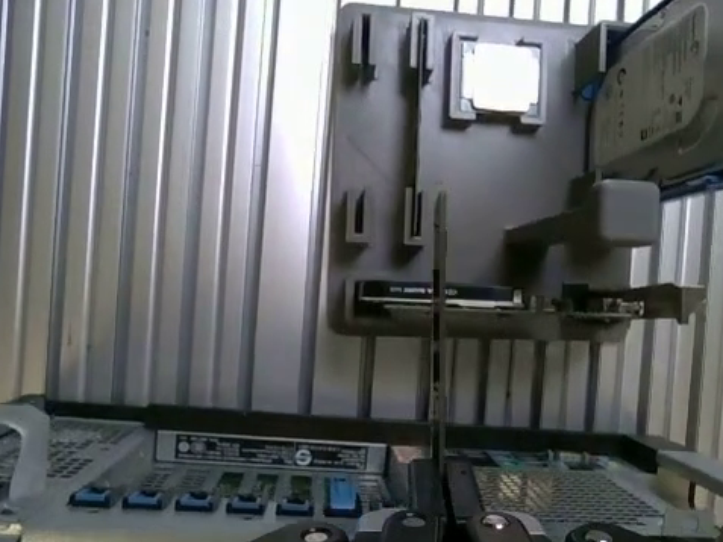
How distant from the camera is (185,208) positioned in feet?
1.296

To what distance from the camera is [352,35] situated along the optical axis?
1.316ft

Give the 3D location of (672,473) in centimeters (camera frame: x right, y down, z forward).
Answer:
(18.5, 12.0, 33.6)

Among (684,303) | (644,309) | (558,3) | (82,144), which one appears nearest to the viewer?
(684,303)

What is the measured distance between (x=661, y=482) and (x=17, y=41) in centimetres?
48.0

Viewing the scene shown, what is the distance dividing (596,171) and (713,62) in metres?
0.098

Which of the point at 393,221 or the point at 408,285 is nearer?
the point at 408,285

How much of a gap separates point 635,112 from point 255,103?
0.775 ft

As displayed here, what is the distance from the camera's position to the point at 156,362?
389 millimetres

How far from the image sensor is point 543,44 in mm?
398

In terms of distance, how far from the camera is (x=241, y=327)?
15.53 inches

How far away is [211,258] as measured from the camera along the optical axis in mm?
395

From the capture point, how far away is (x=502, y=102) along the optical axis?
0.390 metres

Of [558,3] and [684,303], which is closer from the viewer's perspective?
[684,303]

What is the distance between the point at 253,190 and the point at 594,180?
0.713ft

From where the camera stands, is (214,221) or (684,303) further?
(214,221)

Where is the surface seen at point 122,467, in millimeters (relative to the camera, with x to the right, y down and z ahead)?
(-121, 100, 302)

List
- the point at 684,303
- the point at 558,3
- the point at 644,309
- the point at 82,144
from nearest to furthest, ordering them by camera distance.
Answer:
the point at 684,303, the point at 644,309, the point at 82,144, the point at 558,3

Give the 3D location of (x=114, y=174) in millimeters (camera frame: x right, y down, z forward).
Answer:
(-157, -61, 393)

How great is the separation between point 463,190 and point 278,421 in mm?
193

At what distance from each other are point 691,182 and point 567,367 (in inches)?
6.48

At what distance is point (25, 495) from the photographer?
0.237 m

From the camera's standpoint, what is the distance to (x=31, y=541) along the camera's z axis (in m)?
0.212
